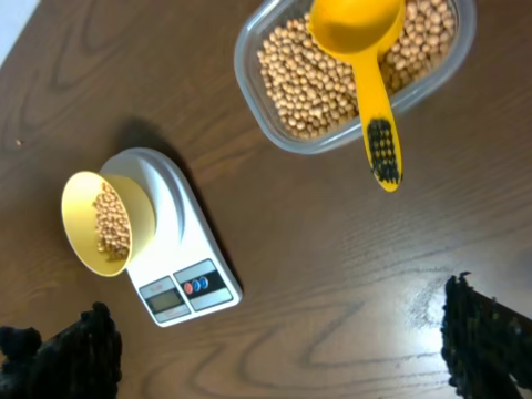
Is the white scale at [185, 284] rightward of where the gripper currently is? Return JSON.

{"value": false}

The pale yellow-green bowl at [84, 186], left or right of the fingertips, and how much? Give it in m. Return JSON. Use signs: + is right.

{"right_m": -0.213}

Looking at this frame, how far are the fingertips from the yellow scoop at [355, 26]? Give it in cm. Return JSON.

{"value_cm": 23.8}

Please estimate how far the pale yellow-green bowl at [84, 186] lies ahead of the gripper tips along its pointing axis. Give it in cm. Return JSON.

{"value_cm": 30.9}

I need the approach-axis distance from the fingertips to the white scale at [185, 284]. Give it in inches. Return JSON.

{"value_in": 11.0}

